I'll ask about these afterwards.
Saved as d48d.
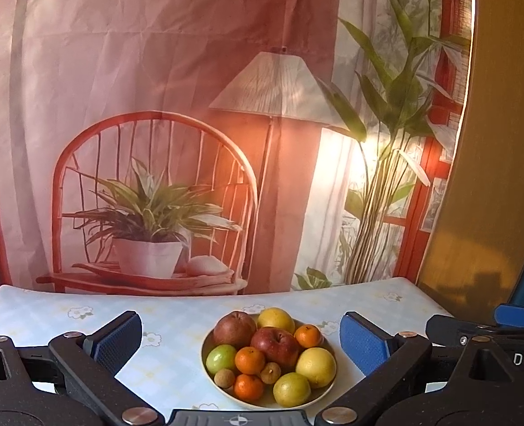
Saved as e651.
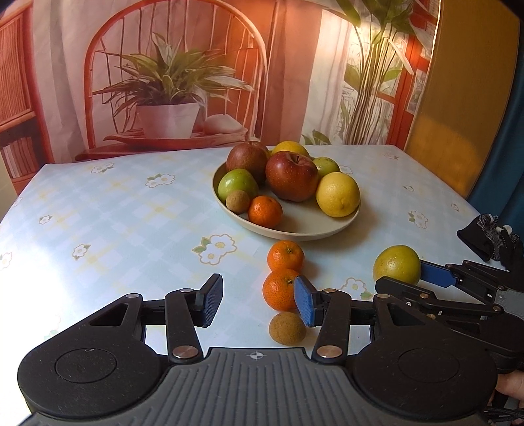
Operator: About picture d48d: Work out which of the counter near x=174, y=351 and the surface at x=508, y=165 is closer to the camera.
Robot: The counter near x=174, y=351.
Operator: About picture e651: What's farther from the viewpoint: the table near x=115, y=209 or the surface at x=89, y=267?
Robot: The table near x=115, y=209.
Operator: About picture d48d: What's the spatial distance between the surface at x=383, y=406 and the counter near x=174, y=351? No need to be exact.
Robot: 46 centimeters.
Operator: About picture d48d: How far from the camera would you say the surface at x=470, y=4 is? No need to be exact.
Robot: 61 centimeters.
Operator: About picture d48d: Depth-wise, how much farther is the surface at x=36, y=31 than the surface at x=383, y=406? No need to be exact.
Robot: 37 centimeters.
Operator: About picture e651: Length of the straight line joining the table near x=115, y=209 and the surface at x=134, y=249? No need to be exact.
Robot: 9 centimeters.
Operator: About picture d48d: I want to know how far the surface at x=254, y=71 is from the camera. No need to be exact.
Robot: 57 centimeters.
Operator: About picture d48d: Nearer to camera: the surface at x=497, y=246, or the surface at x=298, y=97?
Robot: The surface at x=298, y=97.
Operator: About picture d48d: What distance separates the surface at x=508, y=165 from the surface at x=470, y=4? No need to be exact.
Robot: 42 centimeters.
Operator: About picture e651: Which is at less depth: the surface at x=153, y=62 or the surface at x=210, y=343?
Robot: The surface at x=210, y=343.
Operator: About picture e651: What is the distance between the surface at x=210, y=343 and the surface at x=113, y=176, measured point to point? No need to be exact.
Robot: 31 centimeters.
